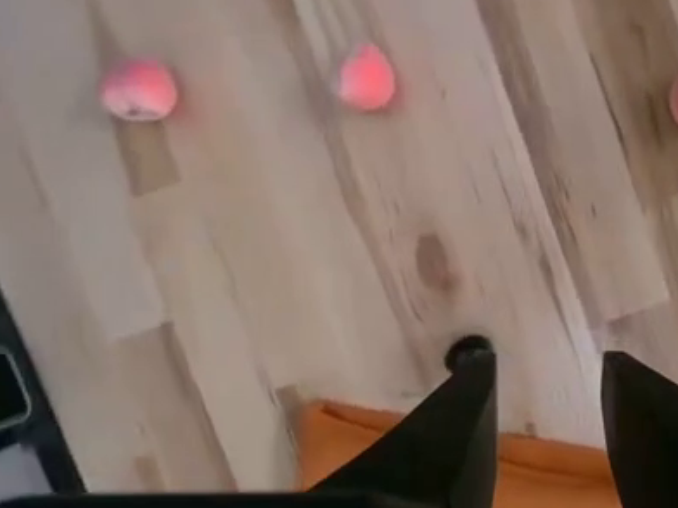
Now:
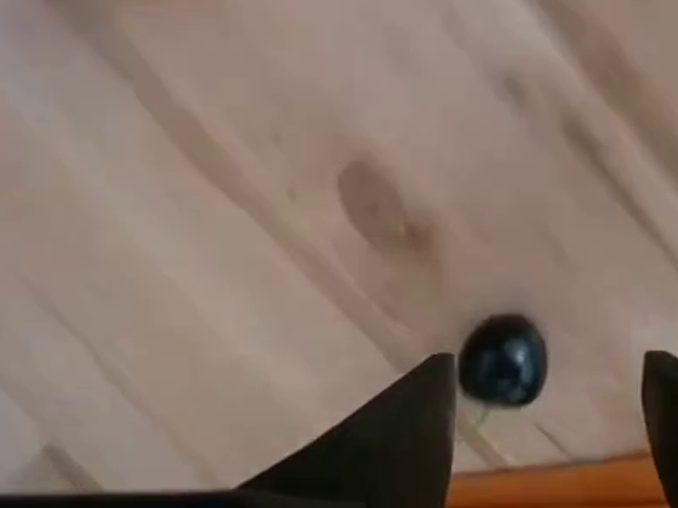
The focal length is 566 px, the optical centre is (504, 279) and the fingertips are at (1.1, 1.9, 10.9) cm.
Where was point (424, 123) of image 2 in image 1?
[474, 231]
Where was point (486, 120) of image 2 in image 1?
[505, 241]
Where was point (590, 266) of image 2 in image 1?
[529, 326]
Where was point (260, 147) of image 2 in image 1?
[385, 210]
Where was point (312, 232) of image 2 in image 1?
[393, 261]
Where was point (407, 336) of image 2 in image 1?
[422, 332]
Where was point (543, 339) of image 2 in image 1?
[494, 354]
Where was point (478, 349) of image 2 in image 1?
[458, 350]
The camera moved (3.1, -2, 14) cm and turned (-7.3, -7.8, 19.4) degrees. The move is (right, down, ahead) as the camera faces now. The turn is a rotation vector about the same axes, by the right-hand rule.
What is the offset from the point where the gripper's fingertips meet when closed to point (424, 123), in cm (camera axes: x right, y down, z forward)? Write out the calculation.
In image 1: (474, 231)
Lens distortion: small
Corrected for the turn = (474, 231) rotated by (7.3, 7.8, -19.4) degrees = (523, 158)
Parallax in x = 523 - 424 = 99 px
Pixels from centre = 523 - 504 = 19 px
Depth = (focal length * move right - pixels from centre * move ahead) / parallax = (566 * 3.1 - 19 * 14) / 99 = (1754.6 - 266) / 99 = 1488.6 / 99 = 15.0 cm
Right of the camera = (x - centre x) * depth / focal length = (424 - 504) * 15.0 / 566 = -2.1 cm
Down from the camera = (y - centre y) * depth / focal length = (123 - 279) * 15.0 / 566 = -4.1 cm
From the fingertips = (right, down, depth) - fingertips = (-2.1, -4.1, 15.0) - (1.1, 1.9, 10.9) = (-3.2, -6.0, 4.1) cm
Between the fingers? no
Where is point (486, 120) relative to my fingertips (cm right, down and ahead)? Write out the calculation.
In image 1: (505, 241)
Lens distortion: small
Corrected for the turn = (505, 241) rotated by (7.3, 7.8, -19.4) degrees = (556, 157)
Parallax in x = 556 - 486 = 70 px
Pixels from centre = 556 - 504 = 52 px
Depth = (focal length * move right - pixels from centre * move ahead) / parallax = (566 * 3.1 - 52 * 14) / 70 = (1754.6 - 728) / 70 = 1026.6 / 70 = 14.7 cm
Right of the camera = (x - centre x) * depth / focal length = (486 - 504) * 14.7 / 566 = -0.5 cm
Down from the camera = (y - centre y) * depth / focal length = (120 - 279) * 14.7 / 566 = -4.1 cm
From the fingertips = (right, down, depth) - fingertips = (-0.5, -4.1, 14.7) - (1.1, 1.9, 10.9) = (-1.6, -6.0, 3.8) cm
Between the fingers? no
